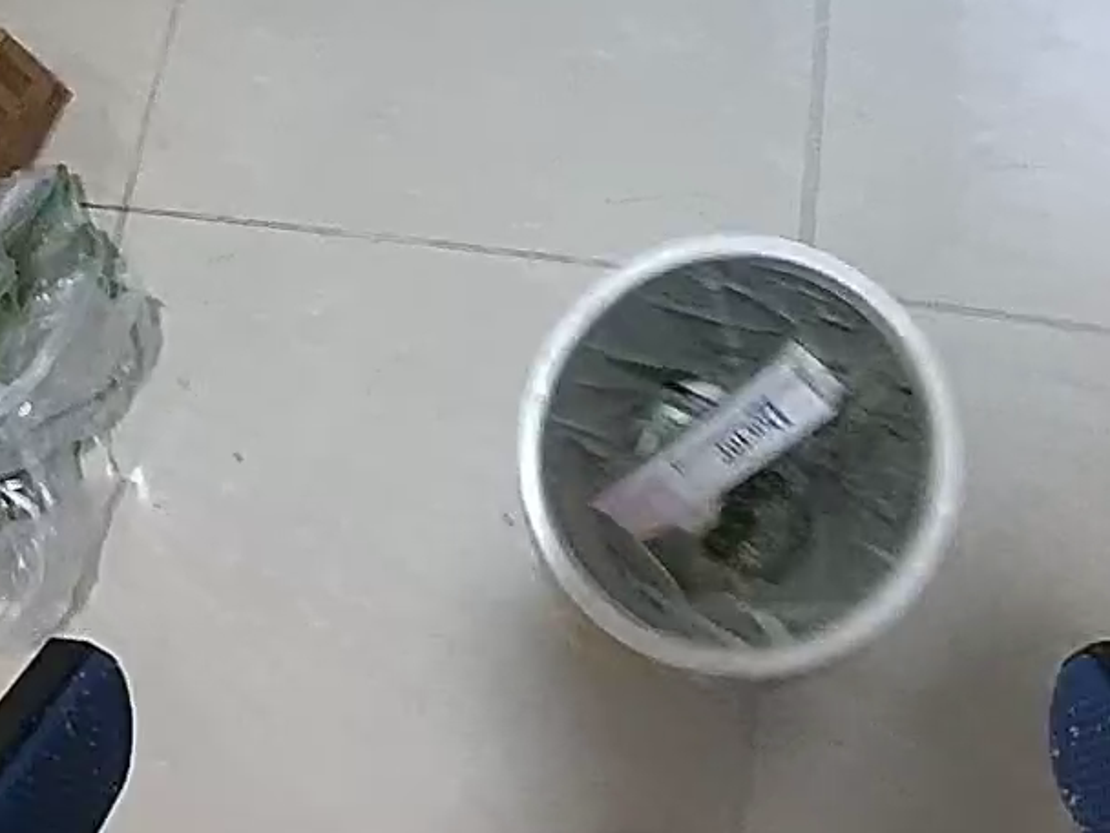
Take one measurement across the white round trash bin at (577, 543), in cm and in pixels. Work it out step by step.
True span ≈ 25.1 cm
Opposite edges: (740, 238), (740, 680)
Span in pixels = 680 - 238 = 442 px
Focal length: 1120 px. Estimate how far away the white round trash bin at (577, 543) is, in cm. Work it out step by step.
Distance = focal length · true span / span in pixels = 1120 · 25.1 / 442 = 63.6 cm
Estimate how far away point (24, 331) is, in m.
0.818
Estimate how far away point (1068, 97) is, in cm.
92.8
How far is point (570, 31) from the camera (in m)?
0.953
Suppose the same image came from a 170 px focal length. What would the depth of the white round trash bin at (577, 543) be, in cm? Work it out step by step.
Distance = focal length · true span / span in pixels = 170 · 25.1 / 442 = 9.7 cm
